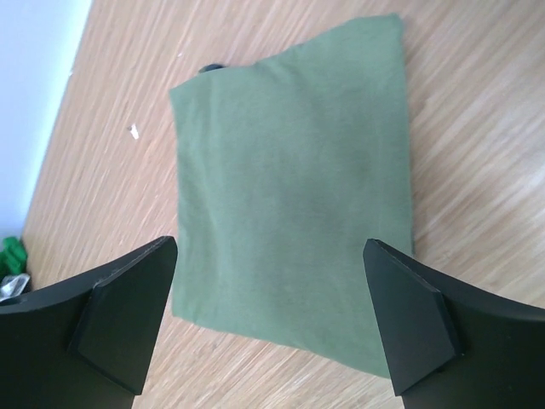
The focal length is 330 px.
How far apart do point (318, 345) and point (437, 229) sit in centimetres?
11.5

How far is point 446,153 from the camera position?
0.21 metres

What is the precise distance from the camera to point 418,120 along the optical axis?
22.1 centimetres

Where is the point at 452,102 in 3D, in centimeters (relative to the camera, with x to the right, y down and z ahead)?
(11.3, -6.4, 20.9)

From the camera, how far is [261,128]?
251mm

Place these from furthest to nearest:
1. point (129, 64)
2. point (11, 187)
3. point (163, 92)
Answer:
point (11, 187) > point (129, 64) > point (163, 92)

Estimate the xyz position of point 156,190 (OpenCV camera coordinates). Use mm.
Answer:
(-139, -16, 394)

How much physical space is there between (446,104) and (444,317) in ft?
0.57

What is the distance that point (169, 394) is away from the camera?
1.317ft

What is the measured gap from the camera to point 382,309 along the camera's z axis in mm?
124

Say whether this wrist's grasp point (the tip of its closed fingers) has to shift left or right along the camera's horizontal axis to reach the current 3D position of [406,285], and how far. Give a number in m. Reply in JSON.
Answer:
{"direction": "right", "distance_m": 0.043}

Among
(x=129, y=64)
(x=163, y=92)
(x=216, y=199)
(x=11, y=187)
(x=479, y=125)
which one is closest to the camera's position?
(x=479, y=125)

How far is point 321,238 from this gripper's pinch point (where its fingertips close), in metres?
0.09

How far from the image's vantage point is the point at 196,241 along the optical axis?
0.998 ft

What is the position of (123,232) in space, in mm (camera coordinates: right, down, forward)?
(-199, 37, 440)

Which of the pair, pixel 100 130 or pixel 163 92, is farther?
pixel 100 130

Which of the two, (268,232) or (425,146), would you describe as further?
(268,232)

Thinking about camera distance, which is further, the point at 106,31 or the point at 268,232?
the point at 106,31

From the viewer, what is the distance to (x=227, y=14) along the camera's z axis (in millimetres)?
314

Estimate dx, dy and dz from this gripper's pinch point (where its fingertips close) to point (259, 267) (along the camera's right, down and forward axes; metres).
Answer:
(-0.008, 0.032, 0.110)

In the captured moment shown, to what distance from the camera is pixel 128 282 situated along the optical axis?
0.330 feet

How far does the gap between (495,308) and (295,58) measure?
0.20 meters

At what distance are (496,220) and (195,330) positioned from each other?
0.31 meters

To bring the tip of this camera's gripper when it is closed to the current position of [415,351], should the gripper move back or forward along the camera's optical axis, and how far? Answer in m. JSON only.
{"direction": "back", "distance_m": 0.054}

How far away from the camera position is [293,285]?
0.24 metres

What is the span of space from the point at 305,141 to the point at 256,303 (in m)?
0.13

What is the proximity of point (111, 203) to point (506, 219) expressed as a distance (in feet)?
1.46
